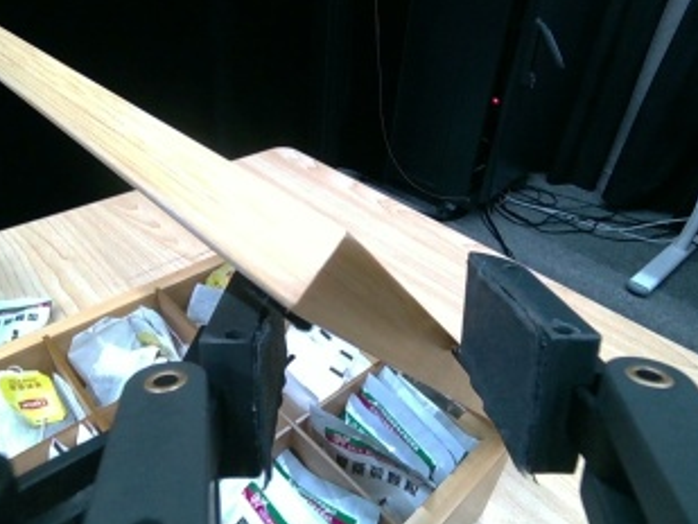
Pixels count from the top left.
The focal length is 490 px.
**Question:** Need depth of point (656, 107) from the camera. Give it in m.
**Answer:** Approximately 1.768 m.

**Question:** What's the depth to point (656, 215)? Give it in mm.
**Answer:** About 2006 mm from the camera.

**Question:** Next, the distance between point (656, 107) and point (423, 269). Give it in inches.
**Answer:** Approximately 68.2 in.

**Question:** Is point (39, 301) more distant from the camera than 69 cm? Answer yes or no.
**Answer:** No.

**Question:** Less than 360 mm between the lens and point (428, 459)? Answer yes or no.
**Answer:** Yes.

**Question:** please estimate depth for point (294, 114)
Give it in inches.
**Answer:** Looks like 59.2 in.

